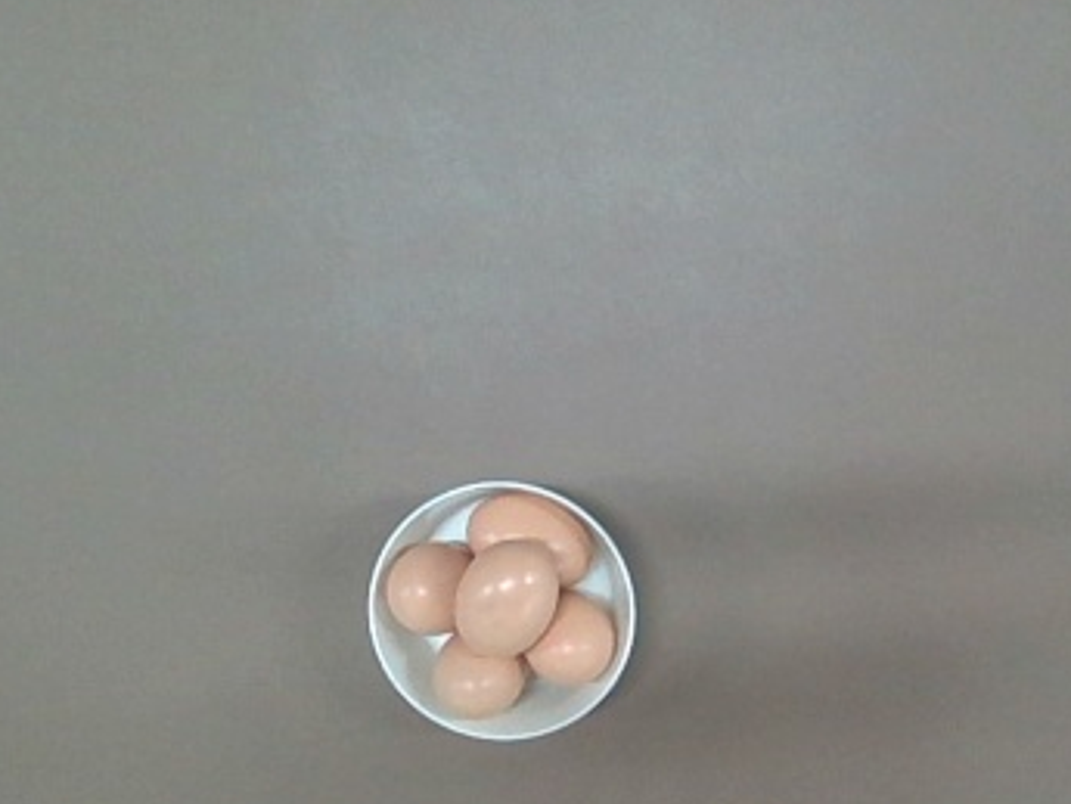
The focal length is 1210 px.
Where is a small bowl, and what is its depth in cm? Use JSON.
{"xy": [547, 709], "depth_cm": 55.8}
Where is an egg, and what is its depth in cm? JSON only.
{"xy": [504, 516], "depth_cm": 53.5}
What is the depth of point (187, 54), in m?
0.532
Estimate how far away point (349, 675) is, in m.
0.590
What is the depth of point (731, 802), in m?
0.608
